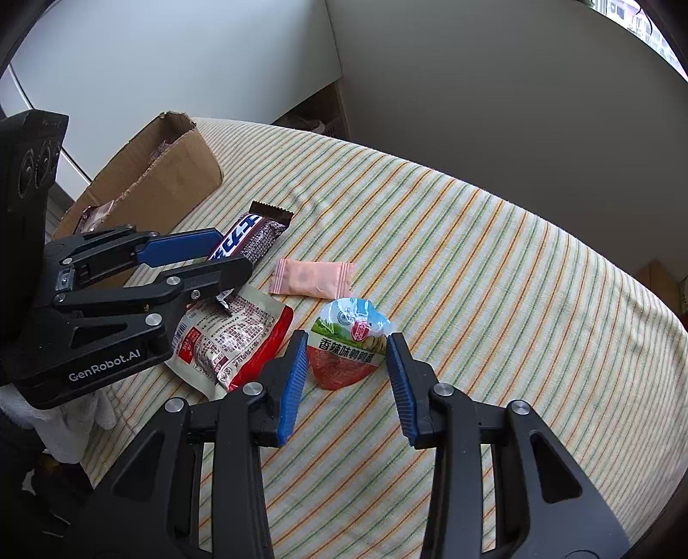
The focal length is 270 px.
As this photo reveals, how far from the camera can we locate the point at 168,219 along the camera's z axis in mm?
190

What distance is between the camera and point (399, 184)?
0.571 ft

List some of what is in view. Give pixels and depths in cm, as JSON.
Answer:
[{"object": "striped table", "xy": [495, 301], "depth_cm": 12.6}, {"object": "pink sachet", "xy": [312, 280], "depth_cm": 14.8}, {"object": "small round packet", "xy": [351, 344], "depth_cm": 11.4}]

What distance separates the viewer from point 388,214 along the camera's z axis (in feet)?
0.54

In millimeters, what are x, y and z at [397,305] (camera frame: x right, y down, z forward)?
(27, 18, 137)

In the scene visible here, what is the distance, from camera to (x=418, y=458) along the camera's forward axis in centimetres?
9.9

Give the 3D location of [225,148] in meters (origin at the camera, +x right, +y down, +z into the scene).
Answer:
(-0.130, -0.135, 0.247)

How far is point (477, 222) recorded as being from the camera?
0.15m

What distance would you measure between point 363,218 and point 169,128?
294 millimetres

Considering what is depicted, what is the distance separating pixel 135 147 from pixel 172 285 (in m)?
0.28

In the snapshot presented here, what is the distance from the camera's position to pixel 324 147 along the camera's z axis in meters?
0.21

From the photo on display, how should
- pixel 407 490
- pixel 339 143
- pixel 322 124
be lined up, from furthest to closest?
pixel 322 124 > pixel 339 143 > pixel 407 490

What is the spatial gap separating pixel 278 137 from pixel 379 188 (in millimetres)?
129

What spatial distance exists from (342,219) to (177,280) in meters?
0.11

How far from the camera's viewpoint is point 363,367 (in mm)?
120

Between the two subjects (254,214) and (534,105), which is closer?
(254,214)

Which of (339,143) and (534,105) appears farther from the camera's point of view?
(534,105)

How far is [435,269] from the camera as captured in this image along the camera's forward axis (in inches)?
5.57
